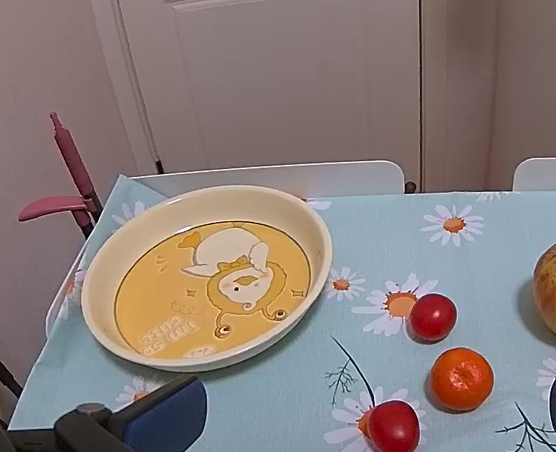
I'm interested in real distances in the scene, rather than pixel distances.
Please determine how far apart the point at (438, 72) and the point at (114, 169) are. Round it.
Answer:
0.9 meters
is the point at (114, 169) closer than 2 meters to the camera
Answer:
yes
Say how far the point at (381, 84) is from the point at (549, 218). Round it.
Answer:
1.0 meters
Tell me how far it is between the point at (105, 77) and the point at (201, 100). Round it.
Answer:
0.3 meters
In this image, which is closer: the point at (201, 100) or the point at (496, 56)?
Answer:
the point at (496, 56)
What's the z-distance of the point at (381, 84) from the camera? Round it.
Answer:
1.3 meters
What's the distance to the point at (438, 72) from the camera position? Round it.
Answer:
1.3 meters
